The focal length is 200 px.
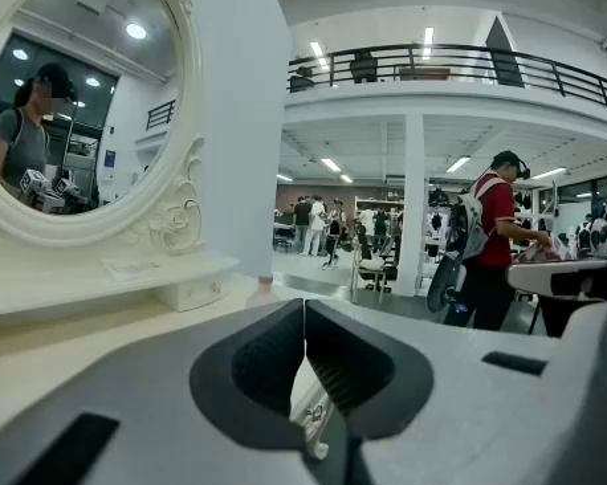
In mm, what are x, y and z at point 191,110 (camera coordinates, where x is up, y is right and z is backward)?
(327, -290, -397)

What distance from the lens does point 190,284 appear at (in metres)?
0.393

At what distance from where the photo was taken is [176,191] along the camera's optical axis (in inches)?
16.91

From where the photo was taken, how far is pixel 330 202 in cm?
481.2

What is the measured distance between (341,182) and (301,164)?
1.073 m

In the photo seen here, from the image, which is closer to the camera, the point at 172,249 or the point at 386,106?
the point at 172,249

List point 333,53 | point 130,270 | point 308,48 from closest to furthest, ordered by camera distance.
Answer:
point 130,270
point 333,53
point 308,48

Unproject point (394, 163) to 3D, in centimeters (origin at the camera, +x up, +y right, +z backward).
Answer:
(165.8, 199.7, -389.8)

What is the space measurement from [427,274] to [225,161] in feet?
9.101

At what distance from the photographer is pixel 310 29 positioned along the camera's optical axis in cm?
281.5

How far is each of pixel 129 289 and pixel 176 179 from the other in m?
0.278

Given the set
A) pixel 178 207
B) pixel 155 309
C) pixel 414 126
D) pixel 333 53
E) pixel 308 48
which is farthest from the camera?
pixel 308 48

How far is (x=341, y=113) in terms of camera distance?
2.374 metres

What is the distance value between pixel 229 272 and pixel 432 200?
2.571 metres

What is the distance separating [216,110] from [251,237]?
0.496 m

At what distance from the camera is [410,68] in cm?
203.3

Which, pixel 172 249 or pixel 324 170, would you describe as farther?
pixel 324 170

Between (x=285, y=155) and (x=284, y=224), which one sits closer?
(x=285, y=155)

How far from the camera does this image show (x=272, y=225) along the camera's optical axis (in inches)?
38.25

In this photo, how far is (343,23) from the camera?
2.622 m

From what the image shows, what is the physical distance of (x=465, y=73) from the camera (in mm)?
1833

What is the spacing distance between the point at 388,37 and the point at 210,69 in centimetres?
471.9

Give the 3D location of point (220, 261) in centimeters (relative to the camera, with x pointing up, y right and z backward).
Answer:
(-5.4, -21.2, -49.7)
